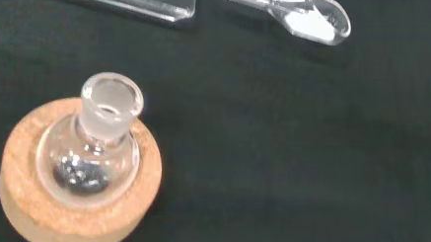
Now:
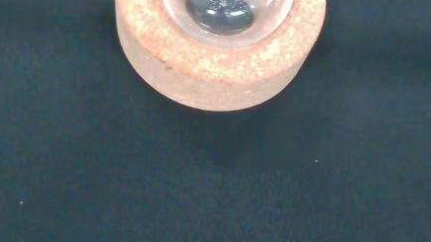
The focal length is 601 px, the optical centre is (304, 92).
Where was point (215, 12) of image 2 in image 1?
[76, 182]
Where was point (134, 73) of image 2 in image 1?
[8, 223]
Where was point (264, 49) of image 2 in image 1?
[110, 210]
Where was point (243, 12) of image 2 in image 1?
[97, 182]
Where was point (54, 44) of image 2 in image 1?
out of view
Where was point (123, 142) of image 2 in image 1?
out of view
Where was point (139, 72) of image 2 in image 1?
[12, 223]
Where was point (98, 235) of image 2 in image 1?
out of view
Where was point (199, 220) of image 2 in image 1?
out of view
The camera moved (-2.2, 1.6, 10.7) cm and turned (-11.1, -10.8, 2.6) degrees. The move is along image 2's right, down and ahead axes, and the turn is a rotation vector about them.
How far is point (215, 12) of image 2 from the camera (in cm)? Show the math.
Match in image 1: (76, 182)
Lens distortion: small
Without the rotation = (76, 182) rotated by (11.1, 10.8, -2.6) degrees = (202, 70)
Shift in y = 70 - 12 = 58 px
Pixels from centre = 70 - 92 = -22 px
Depth = (focal length * move down - pixels from centre * move ahead) / shift = (601 * 1.6 - (-22) * 10.7) / 58 = (961.6 - (-235.4)) / 58 = 1197 / 58 = 20.6 cm
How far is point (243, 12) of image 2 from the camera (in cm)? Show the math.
Match in image 1: (97, 182)
Lens distortion: small
Without the rotation = (97, 182) rotated by (11.1, 10.8, -2.6) degrees = (221, 70)
Shift in y = 70 - 12 = 58 px
Pixels from centre = 70 - 92 = -22 px
Depth = (focal length * move down - pixels from centre * move ahead) / shift = (601 * 1.6 - (-22) * 10.7) / 58 = (961.6 - (-235.4)) / 58 = 1197 / 58 = 20.6 cm
